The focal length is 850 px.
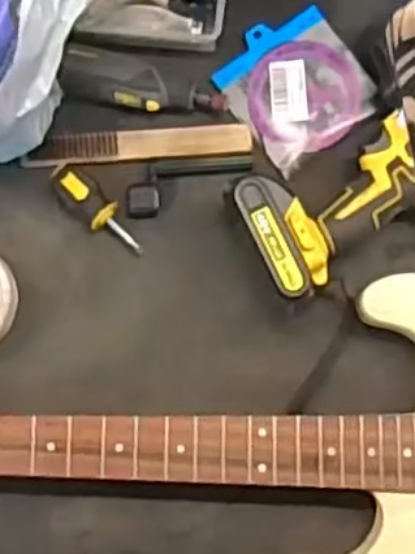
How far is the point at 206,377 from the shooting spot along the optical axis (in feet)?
2.335

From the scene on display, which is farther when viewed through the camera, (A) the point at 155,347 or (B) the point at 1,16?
(A) the point at 155,347

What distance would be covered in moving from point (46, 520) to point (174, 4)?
1.473 ft

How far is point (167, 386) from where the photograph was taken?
2.334 feet

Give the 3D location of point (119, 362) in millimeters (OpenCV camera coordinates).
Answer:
(-75, 72, 716)

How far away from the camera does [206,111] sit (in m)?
0.727

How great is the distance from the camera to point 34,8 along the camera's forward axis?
0.541 metres

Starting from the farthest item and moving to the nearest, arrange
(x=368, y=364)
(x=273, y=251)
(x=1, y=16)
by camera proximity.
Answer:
(x=368, y=364) > (x=273, y=251) > (x=1, y=16)

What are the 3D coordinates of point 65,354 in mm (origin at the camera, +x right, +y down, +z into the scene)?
(-120, 66, 720)

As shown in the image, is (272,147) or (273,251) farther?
(272,147)

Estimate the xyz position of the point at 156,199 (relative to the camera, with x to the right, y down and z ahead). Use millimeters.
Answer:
(-44, -67, 731)

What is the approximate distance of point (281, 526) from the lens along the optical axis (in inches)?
27.56

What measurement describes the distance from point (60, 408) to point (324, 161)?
0.309m

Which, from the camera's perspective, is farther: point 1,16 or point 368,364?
point 368,364

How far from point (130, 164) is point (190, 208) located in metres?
0.065

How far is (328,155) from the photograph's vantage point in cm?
73.0

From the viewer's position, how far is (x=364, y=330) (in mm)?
711

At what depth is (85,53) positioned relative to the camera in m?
0.723

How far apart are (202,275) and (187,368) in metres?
0.080

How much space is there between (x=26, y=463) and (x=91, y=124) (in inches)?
11.61

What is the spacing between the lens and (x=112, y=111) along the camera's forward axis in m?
0.745

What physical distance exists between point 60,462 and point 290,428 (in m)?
0.183

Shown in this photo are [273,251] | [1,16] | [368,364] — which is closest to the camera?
[1,16]
